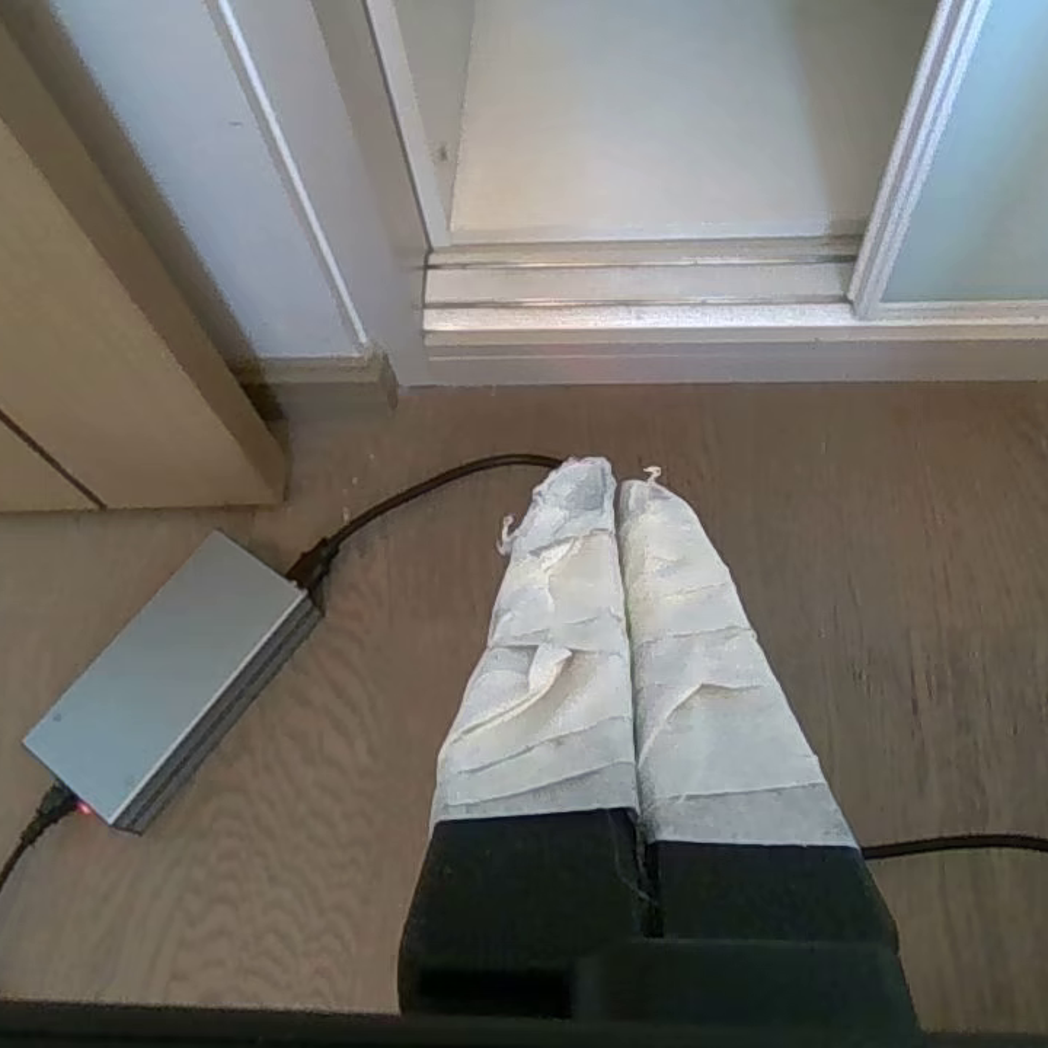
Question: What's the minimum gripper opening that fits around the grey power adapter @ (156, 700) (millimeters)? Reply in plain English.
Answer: The width of the grey power adapter @ (156, 700) is 108 millimeters.

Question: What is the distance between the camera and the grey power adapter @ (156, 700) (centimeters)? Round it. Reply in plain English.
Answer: The z-distance from the camera to the grey power adapter @ (156, 700) is 68 centimeters.

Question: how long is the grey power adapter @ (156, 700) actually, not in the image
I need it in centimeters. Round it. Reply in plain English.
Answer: The estimated length of the grey power adapter @ (156, 700) is 20 centimeters.

